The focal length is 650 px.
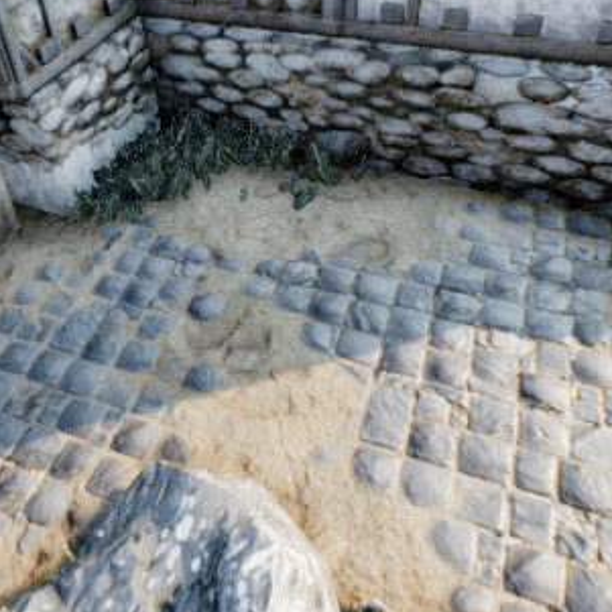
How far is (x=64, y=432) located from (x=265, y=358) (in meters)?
1.25

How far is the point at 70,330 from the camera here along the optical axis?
413 cm

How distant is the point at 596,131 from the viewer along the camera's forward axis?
14.7 feet

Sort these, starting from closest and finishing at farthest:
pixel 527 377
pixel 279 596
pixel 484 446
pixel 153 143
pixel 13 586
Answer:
1. pixel 279 596
2. pixel 13 586
3. pixel 484 446
4. pixel 527 377
5. pixel 153 143

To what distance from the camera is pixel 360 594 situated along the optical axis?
10.4ft

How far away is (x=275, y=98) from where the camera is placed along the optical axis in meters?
5.10

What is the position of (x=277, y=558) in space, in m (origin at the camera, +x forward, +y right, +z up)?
(2.57, -0.13, -0.92)

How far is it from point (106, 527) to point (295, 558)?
1.04m

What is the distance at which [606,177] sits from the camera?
184 inches

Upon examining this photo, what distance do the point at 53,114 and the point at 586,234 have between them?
3.77 m

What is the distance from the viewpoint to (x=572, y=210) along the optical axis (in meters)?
4.93

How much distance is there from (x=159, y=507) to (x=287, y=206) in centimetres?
260

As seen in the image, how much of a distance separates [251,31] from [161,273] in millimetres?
2034

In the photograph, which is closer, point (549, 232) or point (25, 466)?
point (25, 466)

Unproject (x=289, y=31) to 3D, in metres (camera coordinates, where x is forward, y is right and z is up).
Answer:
(4.81, -0.14, 2.11)

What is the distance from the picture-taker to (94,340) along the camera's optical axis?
408 cm

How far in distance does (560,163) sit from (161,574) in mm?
3672

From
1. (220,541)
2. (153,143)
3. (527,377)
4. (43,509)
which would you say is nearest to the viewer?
(220,541)

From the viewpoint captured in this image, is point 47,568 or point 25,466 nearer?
point 47,568

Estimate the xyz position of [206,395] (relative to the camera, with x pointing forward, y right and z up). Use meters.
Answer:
(3.83, -0.60, -0.50)

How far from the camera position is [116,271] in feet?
14.8

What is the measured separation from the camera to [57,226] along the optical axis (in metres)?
4.83

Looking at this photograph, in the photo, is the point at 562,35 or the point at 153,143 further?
the point at 153,143
